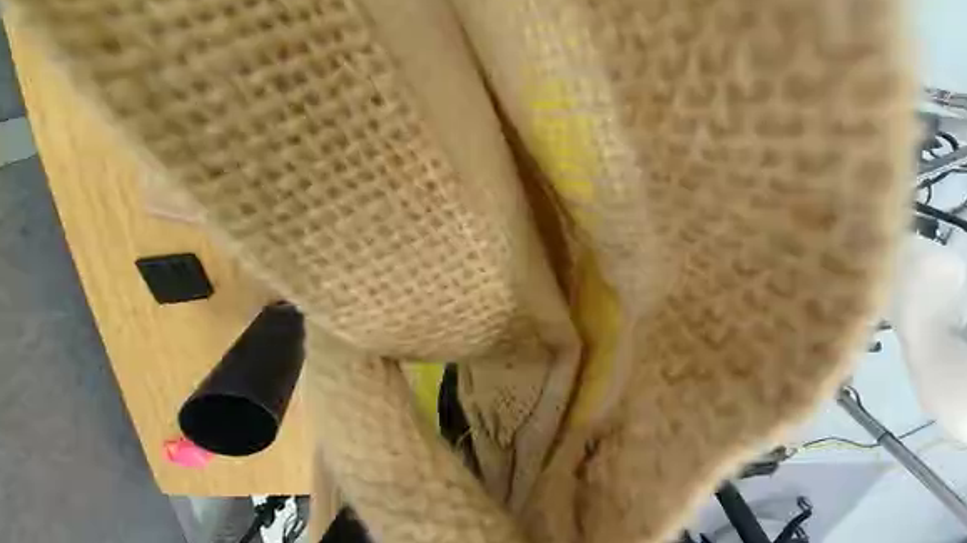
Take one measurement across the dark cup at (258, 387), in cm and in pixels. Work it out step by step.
Actual size: about 8.1 cm
Edges: (223, 358), (285, 409)
Size in pixels = sqrt((285 - 223)^2 + (409 - 358)^2) = 80 px
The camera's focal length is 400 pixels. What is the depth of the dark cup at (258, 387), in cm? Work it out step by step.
Distance from the camera = focal length * actual size / size in pixels = 400 * 8.1 / 80 = 40.5 cm
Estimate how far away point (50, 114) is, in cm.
38.2
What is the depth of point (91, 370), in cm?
56.2
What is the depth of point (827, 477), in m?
2.229
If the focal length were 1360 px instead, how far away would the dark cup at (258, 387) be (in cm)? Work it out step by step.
Distance from the camera = focal length * actual size / size in pixels = 1360 * 8.1 / 80 = 137.7 cm
